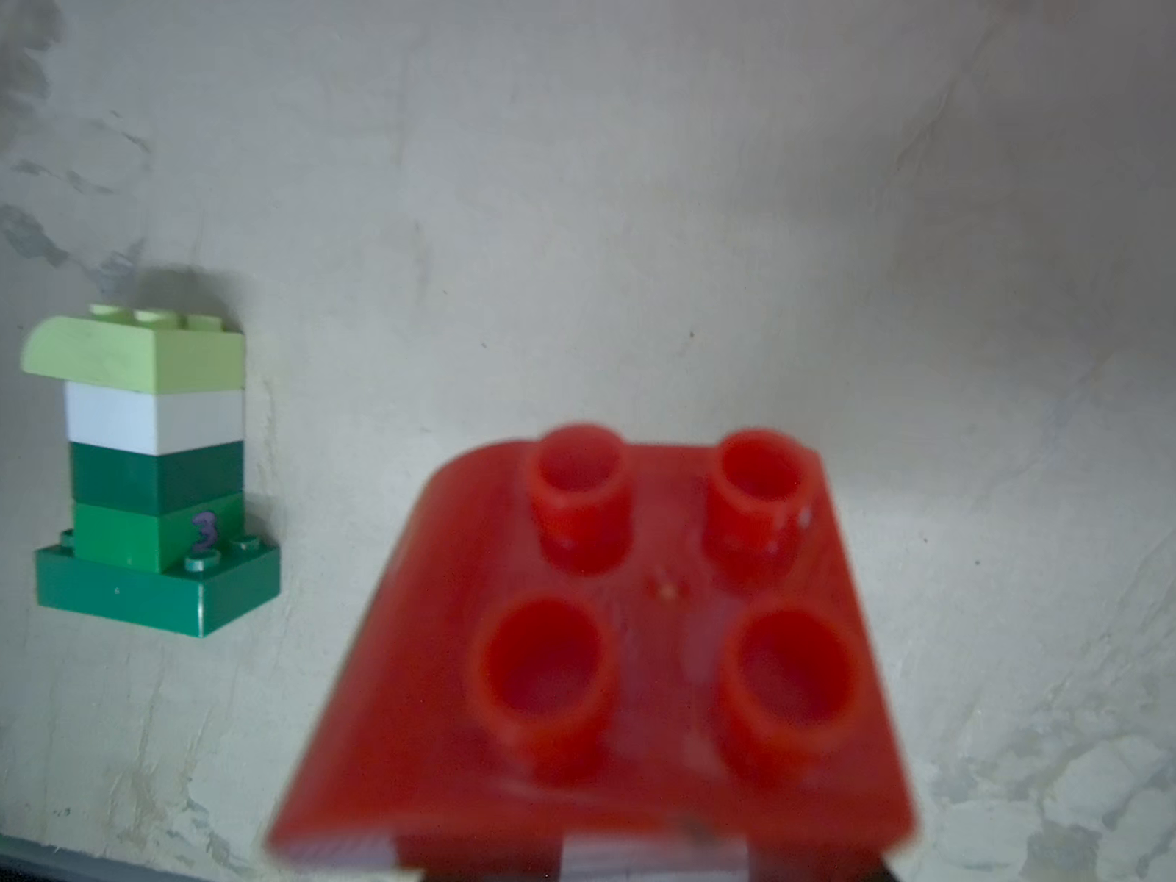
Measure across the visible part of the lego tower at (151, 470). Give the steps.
Actual size ≈ 9.8 cm
Edge pixels: (140, 311), (162, 628)
Size in the image = sqrt((162 - 140)^2 + (628 - 311)^2) = 318 px
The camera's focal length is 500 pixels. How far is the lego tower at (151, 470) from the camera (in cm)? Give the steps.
Distance = focal length * actual size / size in the image = 500 * 9.8 / 318 = 15.4 cm
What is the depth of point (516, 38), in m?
0.164
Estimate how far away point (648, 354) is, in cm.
17.3
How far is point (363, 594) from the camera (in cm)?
19.4
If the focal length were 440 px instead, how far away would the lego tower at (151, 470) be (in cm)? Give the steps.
Distance = focal length * actual size / size in the image = 440 * 9.8 / 318 = 13.6 cm
